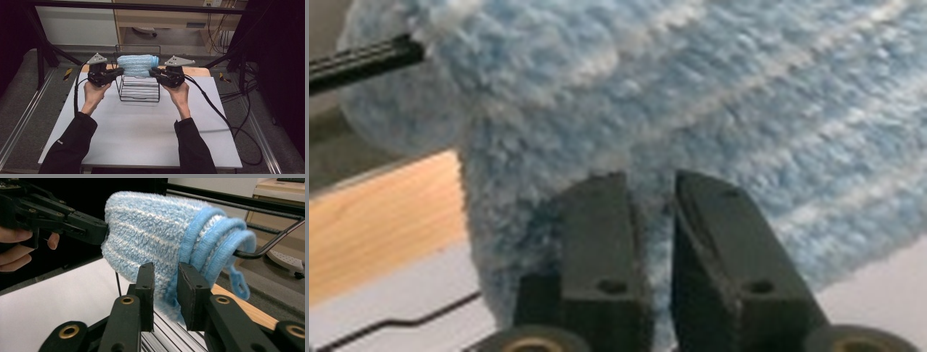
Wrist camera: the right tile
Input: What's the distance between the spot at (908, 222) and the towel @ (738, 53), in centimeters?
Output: 4.9 cm
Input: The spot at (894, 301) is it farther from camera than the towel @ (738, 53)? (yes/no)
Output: Yes
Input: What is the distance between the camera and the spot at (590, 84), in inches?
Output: 4.0 in
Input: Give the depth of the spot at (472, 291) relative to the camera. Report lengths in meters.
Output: 0.403 m
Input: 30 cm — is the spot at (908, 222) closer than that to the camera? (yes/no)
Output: Yes
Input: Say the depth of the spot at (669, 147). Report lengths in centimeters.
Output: 9.6 cm
